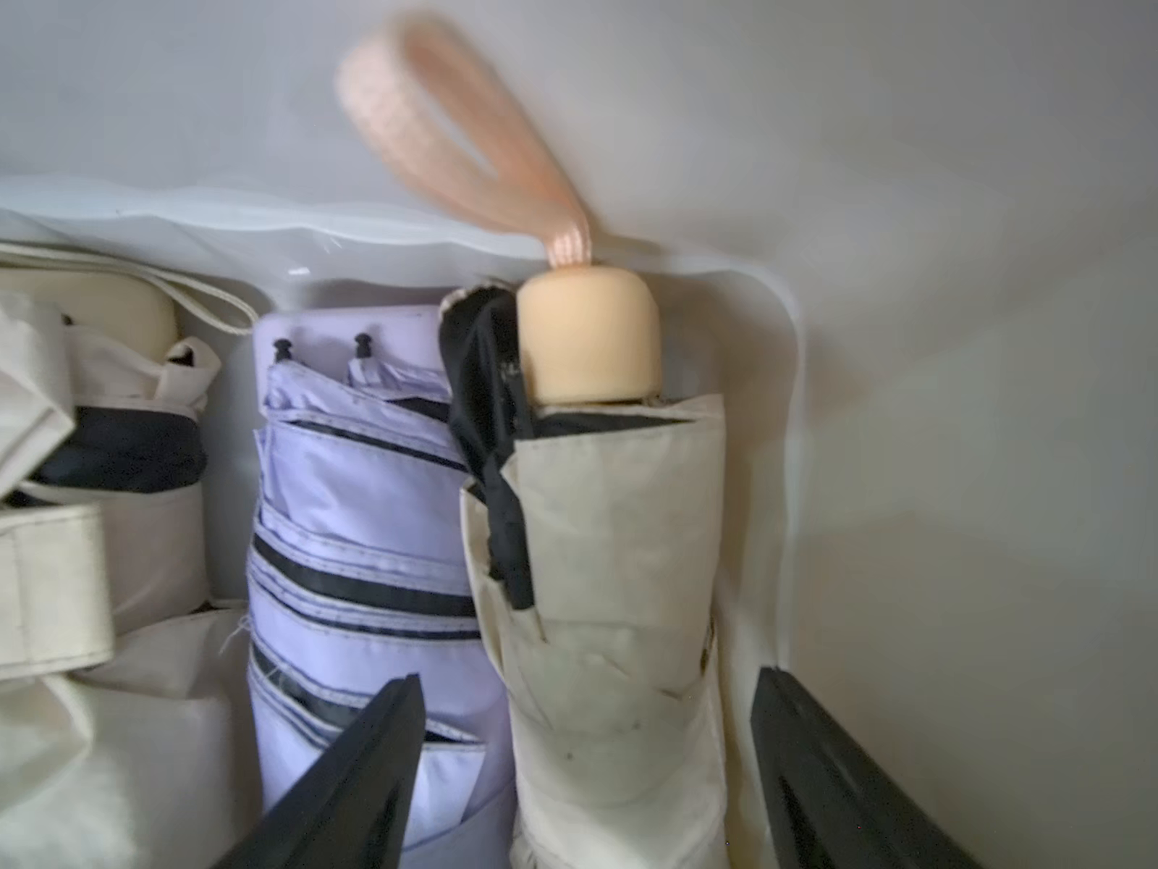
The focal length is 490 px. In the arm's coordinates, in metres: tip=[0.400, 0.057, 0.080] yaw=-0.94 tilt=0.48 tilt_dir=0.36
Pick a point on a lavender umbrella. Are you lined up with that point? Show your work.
Lavender umbrella: pixel (360, 526)
Where the gripper would land: (587, 702)
Error right in the image ≈ -0.048 m
Error up in the image ≈ 0.029 m
Image right, in the arm's axes = (cos(yaw), sin(yaw)) = (cos(-0.94), sin(-0.94)) = (0.590, -0.808)
Image up, in the arm's axes = (-sin(yaw), cos(yaw)) = (0.808, 0.590)
Move = error right * image right + error up * image up = -0.048 * (0.590, -0.808) + 0.029 * (0.808, 0.590) = (-0.005, 0.056) m
New position = tip + move = (0.400, 0.057) + (-0.005, 0.056) = (0.395, 0.113) m
Length of the move = sqrt((-0.005)^2 + 0.056^2) = 0.056 m
Lined up (within 0.02 m)? 0.056 >= 0.02, so no
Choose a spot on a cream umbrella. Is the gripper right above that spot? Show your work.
Cream umbrella: pixel (617, 563)
Where the gripper would land: (587, 702)
Error right in the image ≈ 0.006 m
Error up in the image ≈ 0.027 m
Image right, in the arm's axes = (cos(yaw), sin(yaw)) = (cos(-0.94), sin(-0.94)) = (0.590, -0.808)
Image up, in the arm's axes = (-sin(yaw), cos(yaw)) = (0.808, 0.590)
Move = error right * image right + error up * image up = 0.006 * (0.590, -0.808) + 0.027 * (0.808, 0.590) = (0.025, 0.011) m
New position = tip + move = (0.400, 0.057) + (0.025, 0.011) = (0.425, 0.068) m
Length of the move = sqrt(0.025^2 + 0.011^2) = 0.027 m
Lined up (within 0.02 m)? 0.027 >= 0.02, so no
